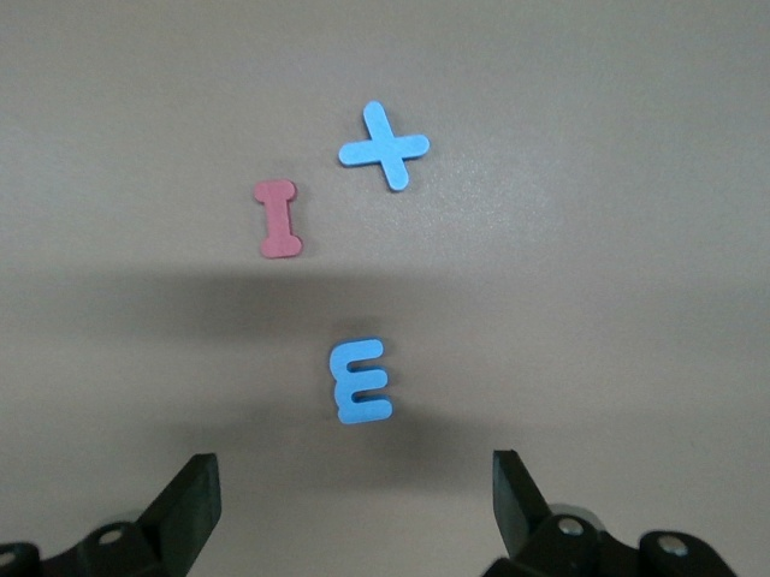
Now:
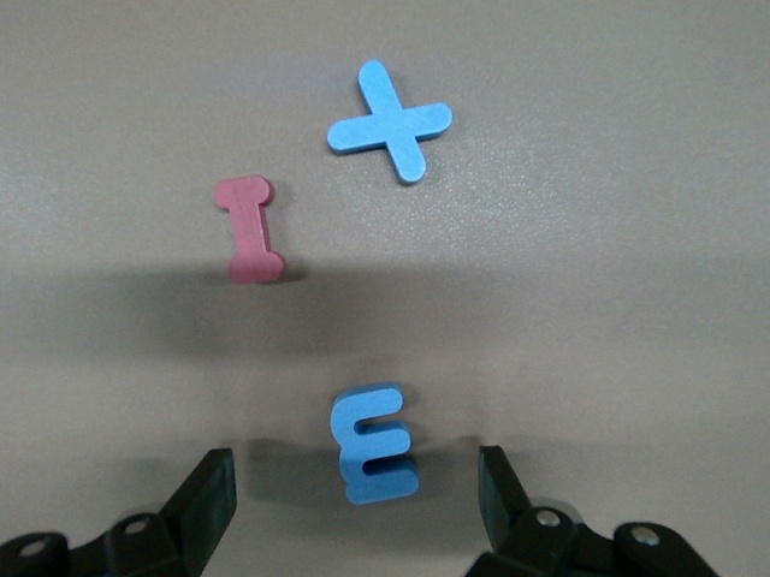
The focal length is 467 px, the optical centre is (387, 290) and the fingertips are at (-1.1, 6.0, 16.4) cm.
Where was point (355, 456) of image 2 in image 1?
[346, 388]
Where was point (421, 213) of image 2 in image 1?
[404, 213]
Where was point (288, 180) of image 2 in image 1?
[308, 184]
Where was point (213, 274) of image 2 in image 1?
[248, 250]
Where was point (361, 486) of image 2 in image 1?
[350, 410]
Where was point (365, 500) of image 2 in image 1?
[353, 421]
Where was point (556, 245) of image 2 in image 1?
[501, 242]
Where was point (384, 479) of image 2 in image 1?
[367, 405]
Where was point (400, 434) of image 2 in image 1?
[380, 374]
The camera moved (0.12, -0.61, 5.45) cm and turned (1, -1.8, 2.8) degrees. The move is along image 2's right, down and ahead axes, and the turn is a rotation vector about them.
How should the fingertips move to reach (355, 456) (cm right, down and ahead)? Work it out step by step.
In image 1: (346, 388)
Lens distortion: small
With the camera's turn undone = (346, 388) rotated by (-1, 1.8, -2.8) degrees = (366, 398)
Parallax in y = 398 - 456 = -58 px
Pixels from centre = 398 - 290 = 108 px
Depth = (focal length * move down - pixels from centre * move ahead) / parallax = (467 * (-0.61) - 108 * 5.45) / (-58) = (-284.87 - 588.6) / (-58) = -873.47 / (-58) = 15.1 cm
Right of the camera = (x - centre x) * depth / focal length = (355 - 387) * 15.1 / 467 = -1.0 cm
Down from the camera = (y - centre y) * depth / focal length = (456 - 290) * 15.1 / 467 = 5.4 cm
From the fingertips = (right, down, depth) - fingertips = (-1.0, 5.4, 15.1) - (-1.1, 6.0, 16.4) = (0.1, -0.6, -1.3) cm
If I closed now, would that point be between the fingertips? yes
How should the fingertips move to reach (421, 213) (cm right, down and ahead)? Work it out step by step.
In image 1: (404, 213)
Lens distortion: small
With the camera's turn undone = (404, 213) rotated by (-1, 1.8, -2.8) degrees = (415, 220)
Parallax in y = 220 - 213 = 7 px, too small to triangulate
Depth: about 14.8 cm
Right of the camera = (x - centre x) * depth / focal length = (421 - 387) * 14.8 / 467 = 1.1 cm
Down from the camera = (y - centre y) * depth / focal length = (213 - 290) * 14.8 / 467 = -2.4 cm
From the fingertips = (right, down, depth) - fingertips = (1.1, -2.4, 14.8) - (-1.1, 6.0, 16.4) = (2.2, -8.4, -1.6) cm
If I closed now, would that point be between the fingertips? no
